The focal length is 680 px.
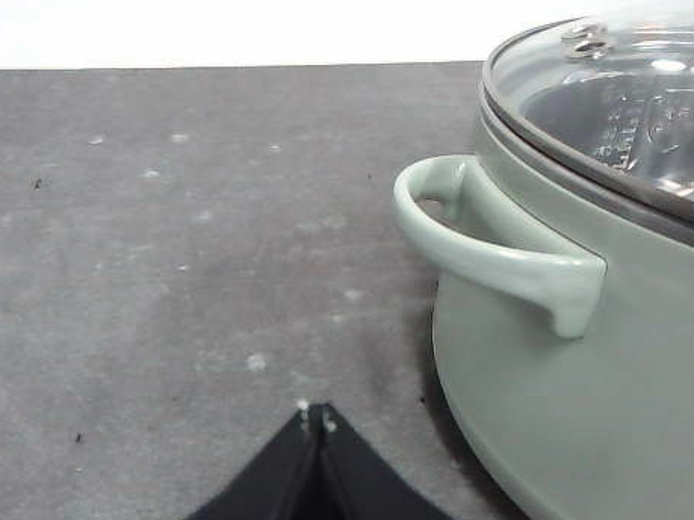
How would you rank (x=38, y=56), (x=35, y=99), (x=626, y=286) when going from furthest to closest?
1. (x=38, y=56)
2. (x=35, y=99)
3. (x=626, y=286)

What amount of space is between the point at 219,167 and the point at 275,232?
0.111m

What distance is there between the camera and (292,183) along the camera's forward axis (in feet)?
1.619

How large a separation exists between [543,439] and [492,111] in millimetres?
105

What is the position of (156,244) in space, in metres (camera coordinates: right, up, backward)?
(-0.116, 0.010, -0.415)

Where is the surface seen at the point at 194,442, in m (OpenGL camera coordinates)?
(-0.063, -0.075, -0.278)

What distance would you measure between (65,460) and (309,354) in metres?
0.118

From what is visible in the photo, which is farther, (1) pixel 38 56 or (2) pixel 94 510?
(1) pixel 38 56

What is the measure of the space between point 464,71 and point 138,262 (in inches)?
18.04

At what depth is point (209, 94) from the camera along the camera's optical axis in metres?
0.657

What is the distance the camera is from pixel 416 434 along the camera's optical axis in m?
0.287

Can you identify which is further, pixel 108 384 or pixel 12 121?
pixel 12 121

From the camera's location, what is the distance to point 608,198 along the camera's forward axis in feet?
0.572

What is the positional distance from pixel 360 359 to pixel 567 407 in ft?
0.466

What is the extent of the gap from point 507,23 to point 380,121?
0.267 metres

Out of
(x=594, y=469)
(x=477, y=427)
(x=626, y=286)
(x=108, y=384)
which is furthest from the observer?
(x=108, y=384)

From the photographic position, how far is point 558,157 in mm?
189

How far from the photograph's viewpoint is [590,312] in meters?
0.182

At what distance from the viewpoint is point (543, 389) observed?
0.203 metres

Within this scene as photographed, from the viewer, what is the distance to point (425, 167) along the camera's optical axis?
22.3cm

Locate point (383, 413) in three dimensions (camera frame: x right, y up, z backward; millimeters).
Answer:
(16, -67, -297)

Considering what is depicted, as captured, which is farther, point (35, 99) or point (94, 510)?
point (35, 99)

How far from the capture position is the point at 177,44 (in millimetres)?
722
